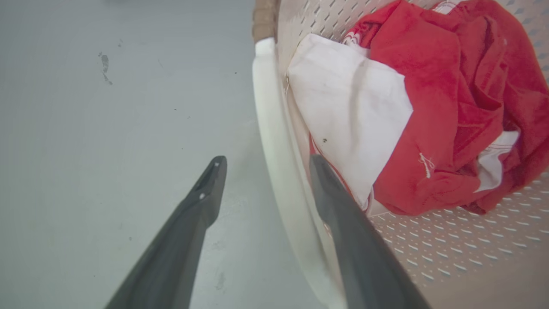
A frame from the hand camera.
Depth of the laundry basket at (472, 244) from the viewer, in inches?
Approx. 6.6 in
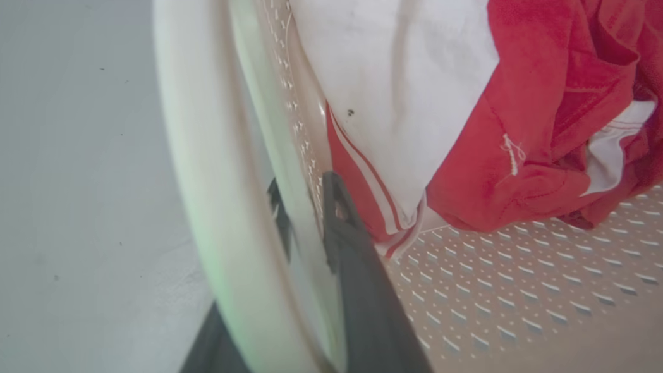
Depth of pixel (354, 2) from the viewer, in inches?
Approx. 6.6 in
